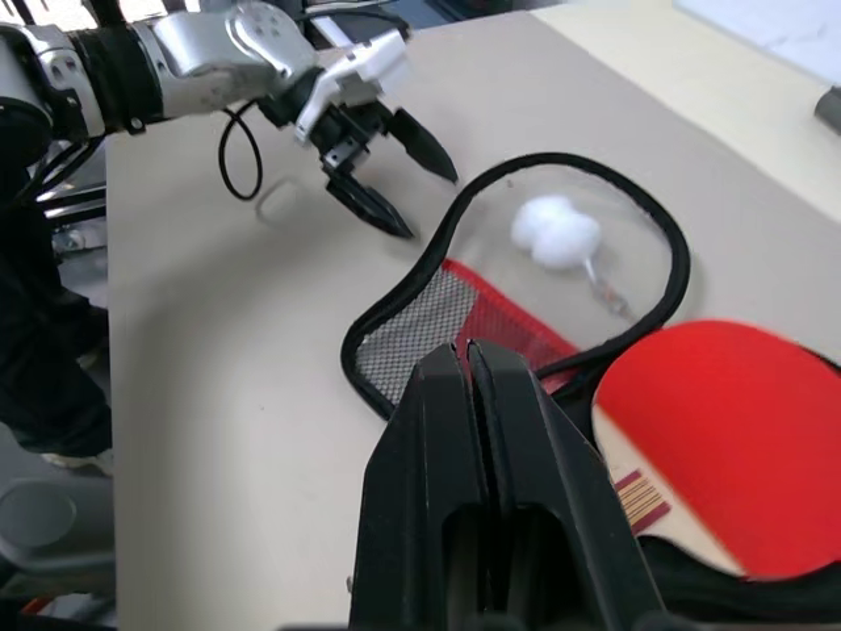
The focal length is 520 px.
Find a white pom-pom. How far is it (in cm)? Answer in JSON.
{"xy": [568, 242], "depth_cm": 38.8}
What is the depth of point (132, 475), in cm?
31.1
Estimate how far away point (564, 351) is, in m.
0.341
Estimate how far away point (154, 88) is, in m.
0.324
